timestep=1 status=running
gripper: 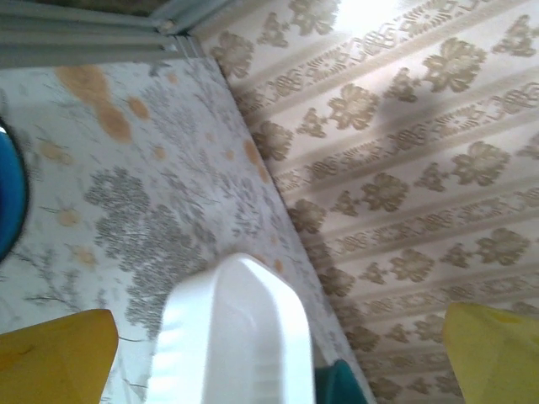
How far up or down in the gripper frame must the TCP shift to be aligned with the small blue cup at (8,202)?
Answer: 2.1 cm up
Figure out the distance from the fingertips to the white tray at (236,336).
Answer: 26.5 cm
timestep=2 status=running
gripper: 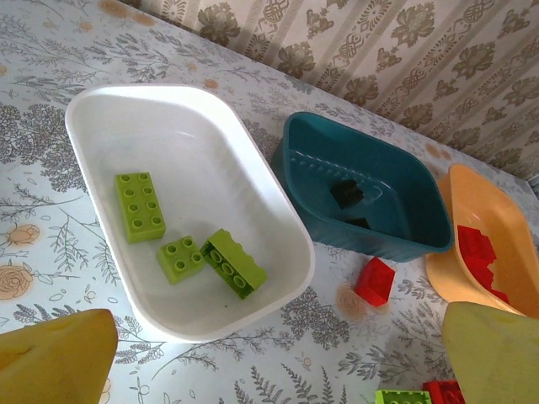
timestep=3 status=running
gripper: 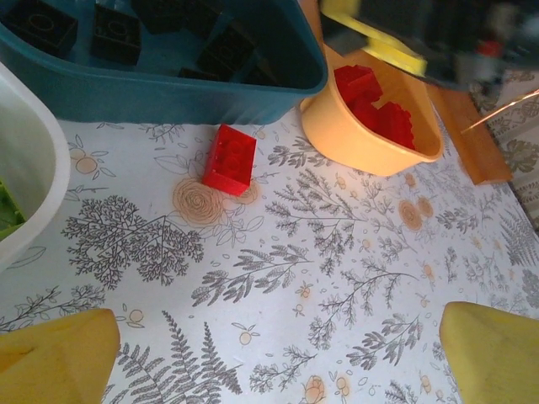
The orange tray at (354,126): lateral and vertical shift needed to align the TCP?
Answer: 6.9 cm right / 0.6 cm up
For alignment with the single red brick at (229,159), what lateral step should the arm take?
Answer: 3.5 cm left
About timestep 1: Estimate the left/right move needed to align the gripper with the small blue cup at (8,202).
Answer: 9.7 cm left
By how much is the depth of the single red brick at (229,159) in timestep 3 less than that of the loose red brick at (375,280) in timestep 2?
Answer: 12.4 cm
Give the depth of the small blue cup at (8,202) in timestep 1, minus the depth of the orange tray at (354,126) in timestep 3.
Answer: -17.0 cm
